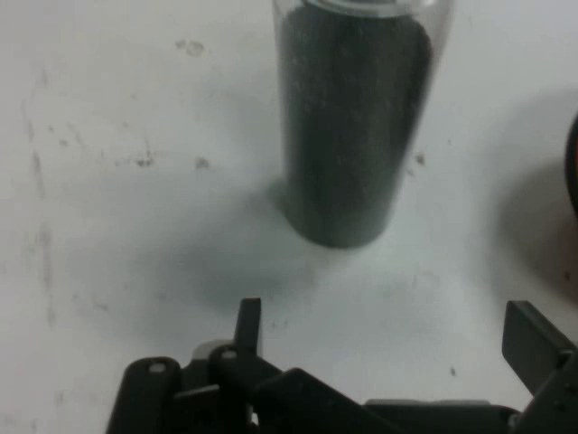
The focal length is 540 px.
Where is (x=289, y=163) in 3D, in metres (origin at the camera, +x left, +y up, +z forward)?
(0.000, 0.026, 0.264)

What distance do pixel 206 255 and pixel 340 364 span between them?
96 mm

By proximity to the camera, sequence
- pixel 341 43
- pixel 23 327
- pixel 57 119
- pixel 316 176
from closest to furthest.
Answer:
pixel 341 43, pixel 316 176, pixel 23 327, pixel 57 119

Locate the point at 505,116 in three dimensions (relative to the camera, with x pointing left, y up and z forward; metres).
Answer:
(-0.138, 0.064, 0.351)

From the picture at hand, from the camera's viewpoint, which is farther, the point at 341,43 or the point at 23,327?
the point at 23,327

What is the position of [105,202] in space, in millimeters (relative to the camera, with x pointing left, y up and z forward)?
(111, 8, 330)

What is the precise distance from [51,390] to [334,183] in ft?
0.573

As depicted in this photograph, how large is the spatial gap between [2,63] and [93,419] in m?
0.262

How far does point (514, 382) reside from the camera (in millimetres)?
272

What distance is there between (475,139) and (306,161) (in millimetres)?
148

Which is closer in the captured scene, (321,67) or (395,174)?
(321,67)

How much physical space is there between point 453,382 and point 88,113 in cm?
27.8

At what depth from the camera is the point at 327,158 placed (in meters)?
0.235

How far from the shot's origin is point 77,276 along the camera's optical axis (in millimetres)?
306

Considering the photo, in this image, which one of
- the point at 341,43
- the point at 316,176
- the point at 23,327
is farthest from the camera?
the point at 23,327

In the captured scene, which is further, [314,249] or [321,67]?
[314,249]

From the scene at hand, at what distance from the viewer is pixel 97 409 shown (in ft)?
0.888

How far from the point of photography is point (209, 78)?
378 millimetres

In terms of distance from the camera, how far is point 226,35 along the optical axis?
1.299ft

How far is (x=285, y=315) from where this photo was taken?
29.1cm

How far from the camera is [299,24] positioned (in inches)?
7.24

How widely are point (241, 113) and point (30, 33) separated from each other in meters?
0.175

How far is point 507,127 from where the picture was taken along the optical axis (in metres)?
0.347
